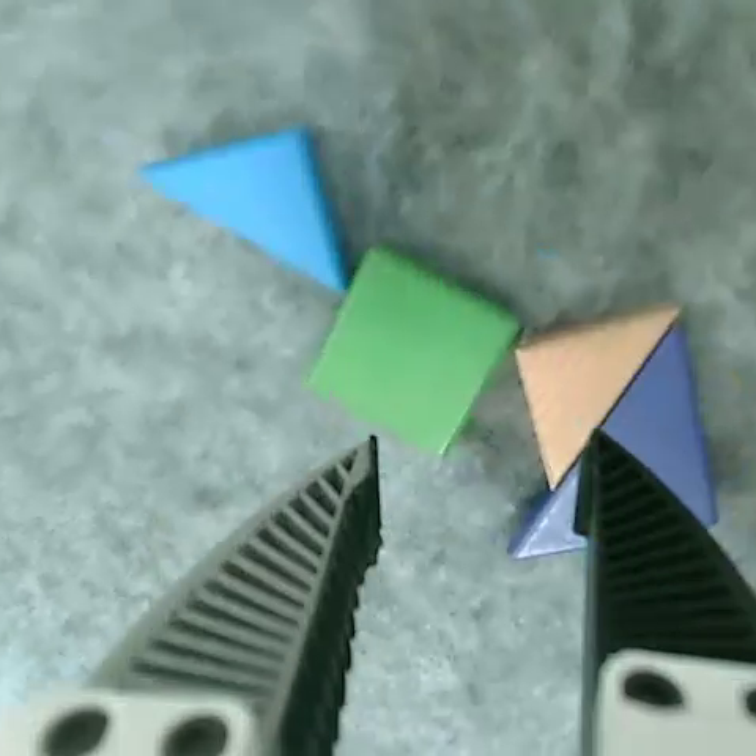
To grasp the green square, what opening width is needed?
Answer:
3.3 cm
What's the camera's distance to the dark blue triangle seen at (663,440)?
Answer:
15.0 cm
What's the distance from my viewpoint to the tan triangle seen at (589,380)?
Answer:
14.6 cm
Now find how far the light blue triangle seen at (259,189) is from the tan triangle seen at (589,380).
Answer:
7.5 cm
